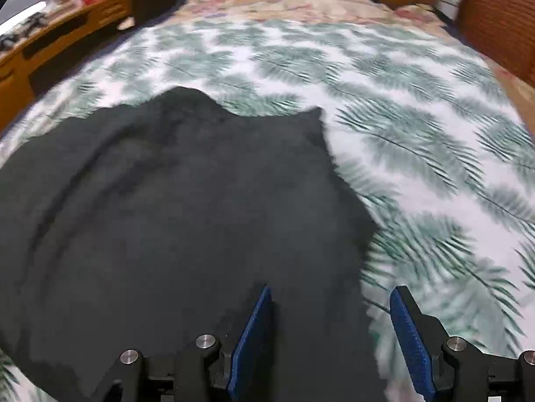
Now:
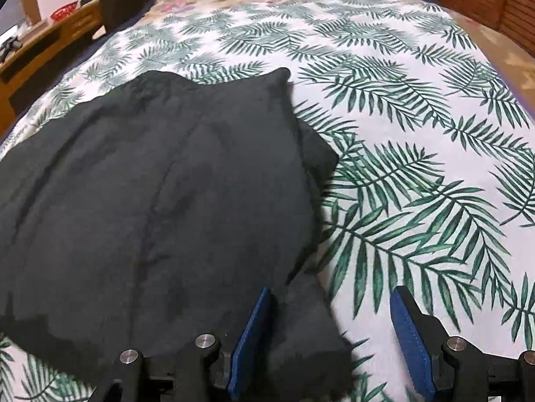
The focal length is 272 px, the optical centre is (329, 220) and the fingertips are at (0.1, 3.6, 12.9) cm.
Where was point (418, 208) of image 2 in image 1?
[450, 288]
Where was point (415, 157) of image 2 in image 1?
[450, 231]
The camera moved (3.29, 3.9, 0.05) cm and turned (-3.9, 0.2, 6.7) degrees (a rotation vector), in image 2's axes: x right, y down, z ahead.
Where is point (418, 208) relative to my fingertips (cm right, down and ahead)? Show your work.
In image 1: (450, 288)
Lens distortion: too large to triangulate
Depth by eye ≈ 20.2 cm
Right of the camera ≈ 6.8 cm
Down from the camera ≈ -0.9 cm
From the fingertips = (right, down, depth) − fingertips = (6.8, -0.9, 20.2) − (0.1, 3.6, 12.9) = (6.7, -4.5, 7.3) cm
Between the fingers? no
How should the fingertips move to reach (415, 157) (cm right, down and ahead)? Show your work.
In image 1: (450, 231)
Lens distortion: too large to triangulate
Depth by eye ≈ 23.7 cm
Right of the camera ≈ 7.9 cm
Down from the camera ≈ -5.8 cm
From the fingertips = (right, down, depth) − fingertips = (7.9, -5.8, 23.7) − (0.1, 3.6, 12.9) = (7.8, -9.4, 10.8) cm
Between the fingers? no
